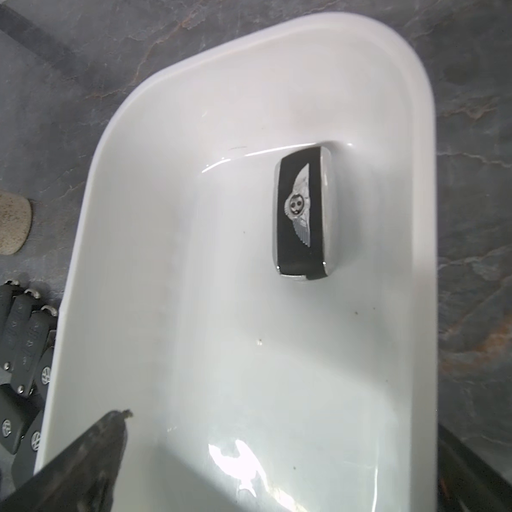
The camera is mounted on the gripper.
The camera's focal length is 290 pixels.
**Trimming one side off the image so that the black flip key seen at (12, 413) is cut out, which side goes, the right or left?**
left

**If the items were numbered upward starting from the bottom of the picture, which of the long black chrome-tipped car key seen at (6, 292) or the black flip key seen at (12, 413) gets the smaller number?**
the black flip key

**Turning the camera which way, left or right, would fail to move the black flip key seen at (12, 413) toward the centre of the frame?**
right

